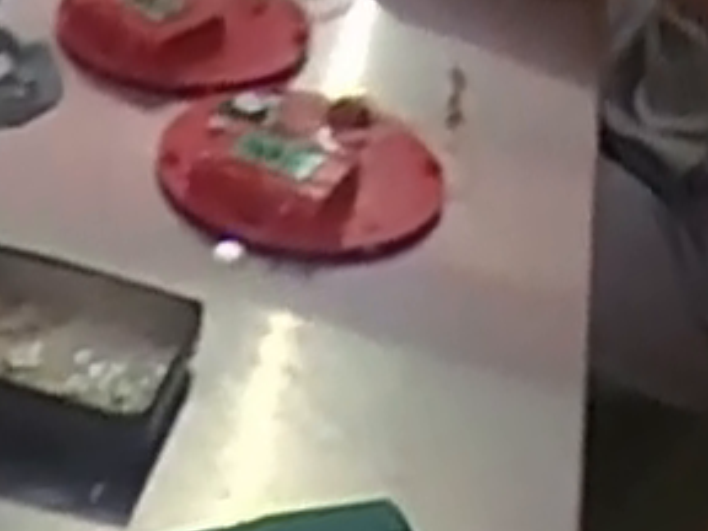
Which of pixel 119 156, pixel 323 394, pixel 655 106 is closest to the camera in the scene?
pixel 323 394

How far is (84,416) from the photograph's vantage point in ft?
2.02

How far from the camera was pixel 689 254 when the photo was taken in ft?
3.33

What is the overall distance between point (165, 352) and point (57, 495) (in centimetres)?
6.4

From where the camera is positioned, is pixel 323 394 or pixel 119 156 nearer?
pixel 323 394

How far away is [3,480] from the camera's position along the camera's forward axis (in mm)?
627

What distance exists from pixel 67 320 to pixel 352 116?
0.607ft

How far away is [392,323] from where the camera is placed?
2.336 feet

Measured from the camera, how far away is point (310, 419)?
0.65m

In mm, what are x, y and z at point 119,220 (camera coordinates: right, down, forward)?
(-111, -22, 844)

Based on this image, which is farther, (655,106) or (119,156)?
(655,106)

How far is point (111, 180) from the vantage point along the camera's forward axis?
82.7 centimetres

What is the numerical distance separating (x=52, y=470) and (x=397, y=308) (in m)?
0.17

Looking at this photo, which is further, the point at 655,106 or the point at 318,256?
the point at 655,106

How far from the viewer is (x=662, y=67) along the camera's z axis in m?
1.13

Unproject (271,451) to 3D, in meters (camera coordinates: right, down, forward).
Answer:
(-0.029, 0.066, 0.635)

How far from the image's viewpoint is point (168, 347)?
64.3cm

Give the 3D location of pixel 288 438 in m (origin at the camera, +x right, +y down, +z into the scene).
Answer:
(-0.023, 0.062, 0.640)

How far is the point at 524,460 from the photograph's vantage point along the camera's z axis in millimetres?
668

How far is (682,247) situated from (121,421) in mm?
485

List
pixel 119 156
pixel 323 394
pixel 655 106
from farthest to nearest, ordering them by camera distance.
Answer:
pixel 655 106, pixel 119 156, pixel 323 394

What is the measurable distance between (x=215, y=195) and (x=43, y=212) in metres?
0.12

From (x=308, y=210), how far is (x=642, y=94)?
0.44 meters
